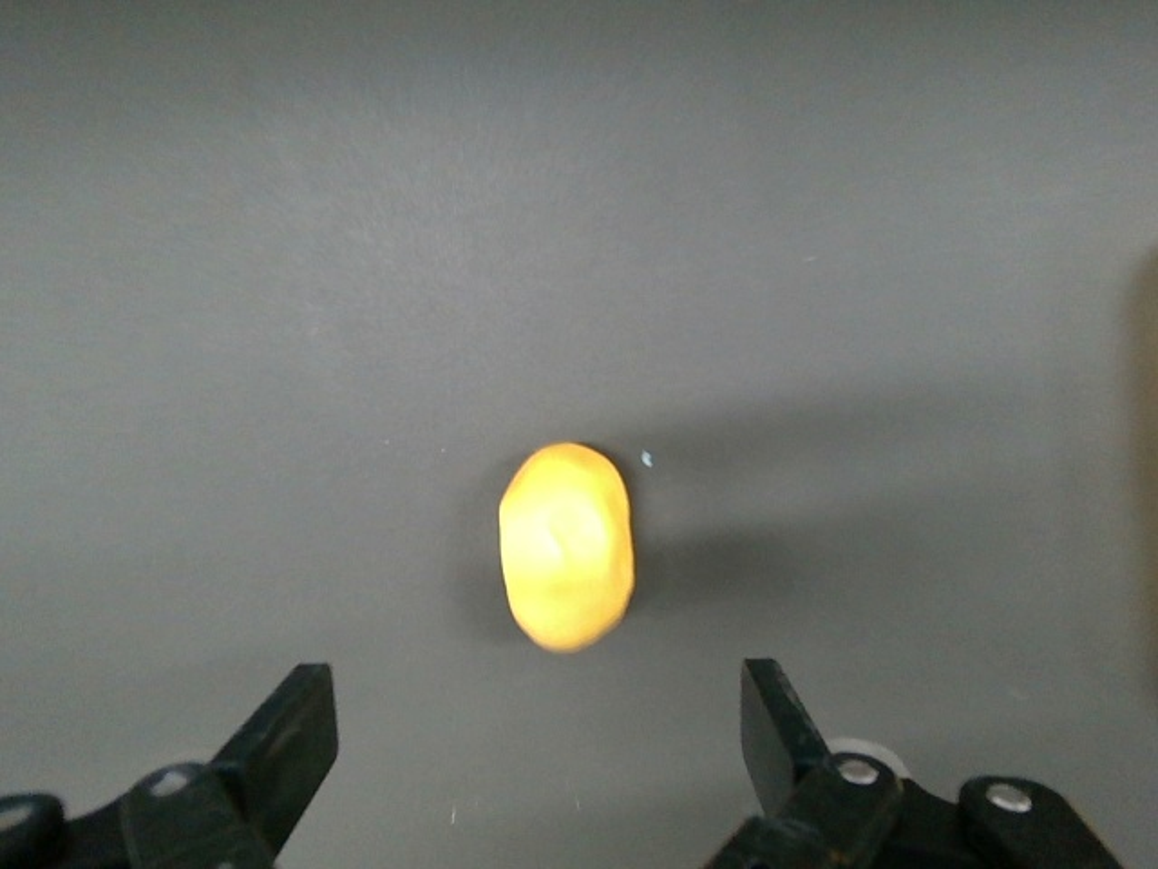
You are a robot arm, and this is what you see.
### Before I pick it up, is the potato wider than 10 centimeters? True or false?
False

### Estimate the actual length of the potato.
Somewhere around 9.1 centimeters.

### From the camera, how far is the potato?
Maybe 29.6 centimeters.

